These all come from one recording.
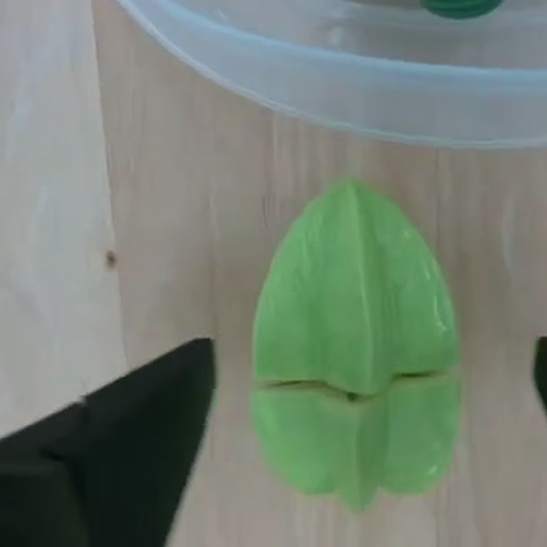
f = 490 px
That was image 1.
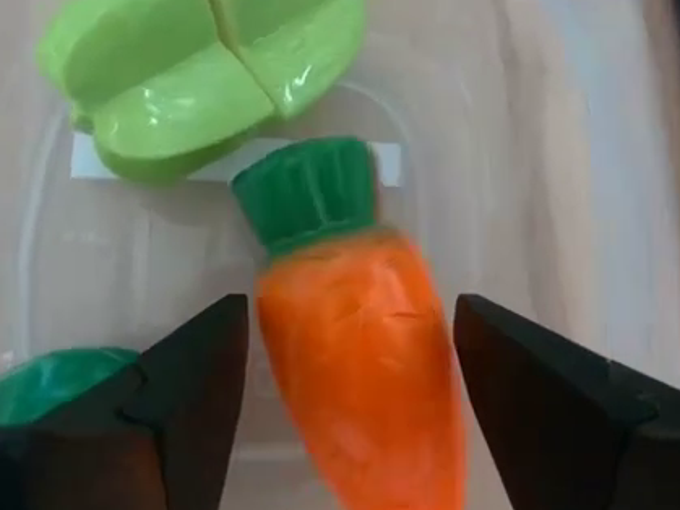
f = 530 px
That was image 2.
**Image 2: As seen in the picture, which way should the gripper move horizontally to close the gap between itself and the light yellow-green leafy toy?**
left

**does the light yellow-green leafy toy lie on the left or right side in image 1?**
right

